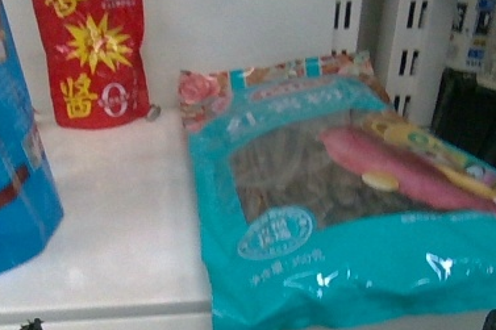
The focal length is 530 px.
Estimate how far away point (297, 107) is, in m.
0.419
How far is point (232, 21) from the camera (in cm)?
53.4
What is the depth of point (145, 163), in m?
0.438
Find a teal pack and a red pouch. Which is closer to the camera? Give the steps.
Teal pack: pixel (372, 189), depth ≈ 29.0 cm
Red pouch: pixel (90, 30), depth ≈ 48.4 cm
Compare the depths: 29.0 < 48.4
Closer to the camera: teal pack
